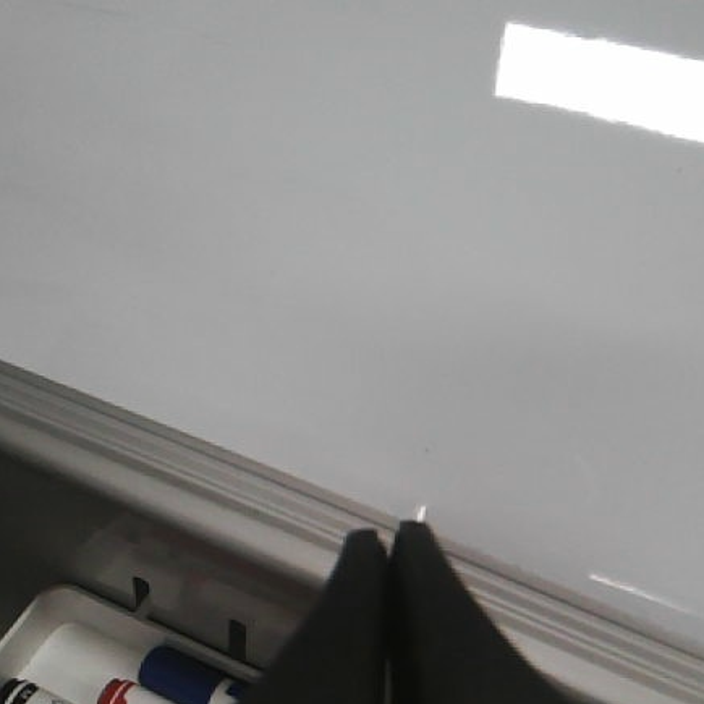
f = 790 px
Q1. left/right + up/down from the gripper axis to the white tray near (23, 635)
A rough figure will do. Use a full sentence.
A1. To line the gripper up with the white tray near (23, 635), it should move 133 millimeters left and 120 millimeters down.

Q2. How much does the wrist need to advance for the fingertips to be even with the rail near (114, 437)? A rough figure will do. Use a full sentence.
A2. For the fingertips to be even with the rail near (114, 437), the arm must advance 79 millimeters.

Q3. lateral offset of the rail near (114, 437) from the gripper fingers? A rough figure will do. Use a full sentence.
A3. Seen from the wrist camera, the rail near (114, 437) is offset from the fingertips by 68 millimeters left.

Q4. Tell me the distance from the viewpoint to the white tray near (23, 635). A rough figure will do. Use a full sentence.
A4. The scene depth at the white tray near (23, 635) is 289 millimeters.

